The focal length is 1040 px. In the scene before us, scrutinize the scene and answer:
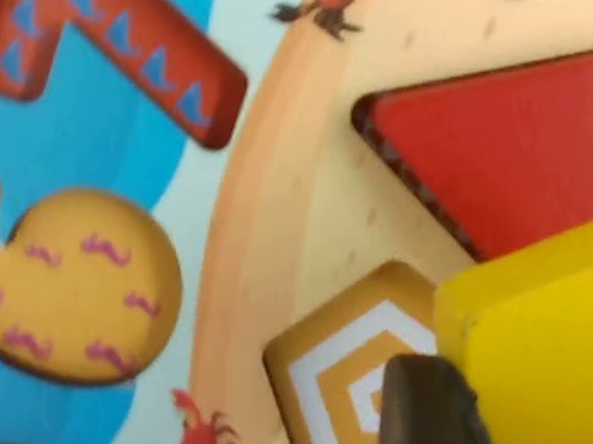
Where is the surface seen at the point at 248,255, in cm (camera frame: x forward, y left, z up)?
(15.7, 0.7, -0.5)

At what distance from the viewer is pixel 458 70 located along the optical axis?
153 mm

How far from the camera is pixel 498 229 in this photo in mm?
149

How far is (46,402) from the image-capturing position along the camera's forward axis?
6.33 inches

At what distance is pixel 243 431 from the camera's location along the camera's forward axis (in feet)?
0.531

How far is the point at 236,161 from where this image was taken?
155 mm

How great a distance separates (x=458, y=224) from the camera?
0.495 feet

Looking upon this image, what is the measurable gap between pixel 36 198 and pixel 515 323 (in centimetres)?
7.6

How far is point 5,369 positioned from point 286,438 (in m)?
0.045

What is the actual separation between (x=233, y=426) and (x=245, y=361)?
11mm

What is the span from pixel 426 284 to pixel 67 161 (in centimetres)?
5.7

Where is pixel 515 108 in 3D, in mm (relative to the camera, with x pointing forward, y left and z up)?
(146, -30, 16)

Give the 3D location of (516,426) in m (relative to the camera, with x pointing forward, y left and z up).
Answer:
(0.117, -0.024, -0.022)

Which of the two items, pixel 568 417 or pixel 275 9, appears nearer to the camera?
pixel 568 417

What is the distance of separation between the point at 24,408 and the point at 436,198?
71 mm

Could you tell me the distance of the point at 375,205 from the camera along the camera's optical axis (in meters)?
0.156

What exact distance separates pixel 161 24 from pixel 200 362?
0.052 meters

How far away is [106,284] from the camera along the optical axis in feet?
0.534

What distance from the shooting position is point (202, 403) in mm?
161

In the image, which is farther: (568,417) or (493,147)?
(493,147)

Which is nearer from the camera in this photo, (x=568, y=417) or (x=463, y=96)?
(x=568, y=417)
